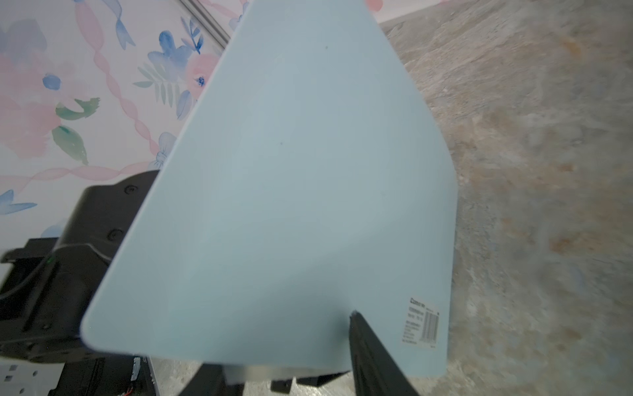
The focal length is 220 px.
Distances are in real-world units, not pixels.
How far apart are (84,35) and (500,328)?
872 millimetres

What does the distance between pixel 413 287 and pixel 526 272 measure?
11.0 centimetres

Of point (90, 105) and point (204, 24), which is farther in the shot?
point (204, 24)

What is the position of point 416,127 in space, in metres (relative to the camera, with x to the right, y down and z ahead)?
(0.086, -0.050, 0.167)

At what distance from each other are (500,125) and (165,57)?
77.2 centimetres

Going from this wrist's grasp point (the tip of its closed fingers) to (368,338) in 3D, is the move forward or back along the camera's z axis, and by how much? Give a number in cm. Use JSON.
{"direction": "back", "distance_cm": 2.0}

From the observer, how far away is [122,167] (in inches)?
23.77

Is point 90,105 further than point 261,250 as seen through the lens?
Yes

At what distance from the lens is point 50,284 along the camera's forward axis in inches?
5.83

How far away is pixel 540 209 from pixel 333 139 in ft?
0.69

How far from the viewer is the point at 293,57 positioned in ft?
0.30

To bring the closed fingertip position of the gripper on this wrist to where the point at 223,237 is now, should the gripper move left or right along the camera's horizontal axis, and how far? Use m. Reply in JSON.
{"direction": "left", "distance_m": 0.025}

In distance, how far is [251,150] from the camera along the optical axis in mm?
76

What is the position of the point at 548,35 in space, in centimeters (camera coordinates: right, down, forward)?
(26.5, -16.3, 23.9)

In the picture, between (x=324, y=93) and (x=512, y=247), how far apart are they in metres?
0.21

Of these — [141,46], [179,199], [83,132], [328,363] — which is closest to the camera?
[179,199]

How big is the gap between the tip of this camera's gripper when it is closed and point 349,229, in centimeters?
4.4

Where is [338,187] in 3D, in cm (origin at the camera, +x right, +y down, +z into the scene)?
(1.7, -0.4, 10.4)

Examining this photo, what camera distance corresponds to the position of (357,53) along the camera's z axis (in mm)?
121

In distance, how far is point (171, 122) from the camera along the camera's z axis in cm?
66.3

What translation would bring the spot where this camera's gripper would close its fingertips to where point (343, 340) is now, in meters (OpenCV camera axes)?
(0.018, 0.009, 0.005)

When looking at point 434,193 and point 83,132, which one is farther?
point 83,132

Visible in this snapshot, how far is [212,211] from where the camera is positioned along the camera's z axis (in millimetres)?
66

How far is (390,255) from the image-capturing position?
0.13 meters

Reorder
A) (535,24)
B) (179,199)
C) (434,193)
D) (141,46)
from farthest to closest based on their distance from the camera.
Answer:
(141,46), (535,24), (434,193), (179,199)

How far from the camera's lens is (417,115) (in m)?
0.17

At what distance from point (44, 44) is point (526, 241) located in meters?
0.87
